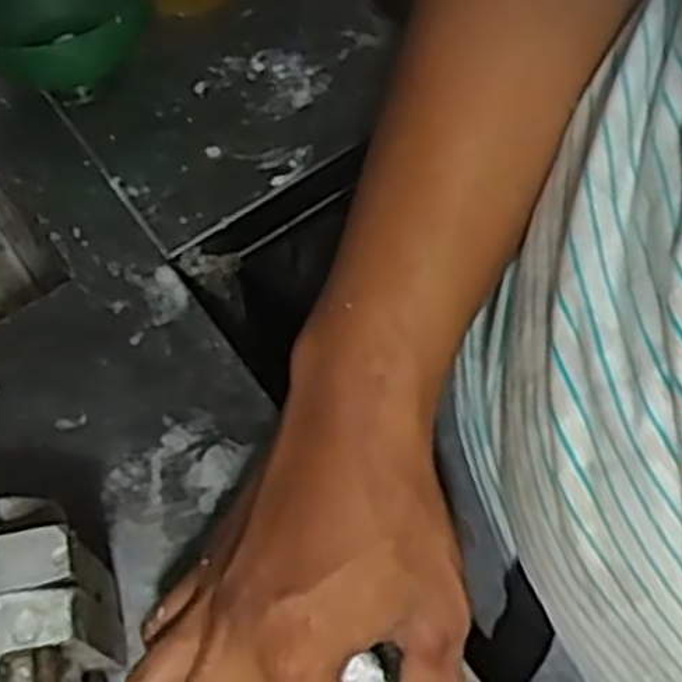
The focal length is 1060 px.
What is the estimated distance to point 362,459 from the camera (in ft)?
1.278

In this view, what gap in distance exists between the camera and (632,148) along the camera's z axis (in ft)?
1.163

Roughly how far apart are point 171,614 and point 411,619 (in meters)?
0.096

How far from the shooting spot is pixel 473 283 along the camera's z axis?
40.0cm

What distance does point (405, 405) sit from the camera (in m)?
0.392

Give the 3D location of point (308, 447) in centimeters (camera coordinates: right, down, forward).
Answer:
(-1.2, 3.8, 39.3)

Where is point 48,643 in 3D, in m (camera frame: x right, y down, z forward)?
(-0.100, 0.102, 0.377)

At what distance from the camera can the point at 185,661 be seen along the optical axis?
39.9 centimetres

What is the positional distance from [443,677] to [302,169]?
0.946 feet

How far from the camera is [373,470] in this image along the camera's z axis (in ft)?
1.275

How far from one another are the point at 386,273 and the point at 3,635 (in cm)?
18.2

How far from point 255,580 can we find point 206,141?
281 mm

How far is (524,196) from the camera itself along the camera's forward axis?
0.403 m

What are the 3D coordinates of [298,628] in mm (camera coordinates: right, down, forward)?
(-15, 96, 375)

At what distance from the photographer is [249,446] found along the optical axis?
0.518 metres

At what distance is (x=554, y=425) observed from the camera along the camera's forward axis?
35.1 cm
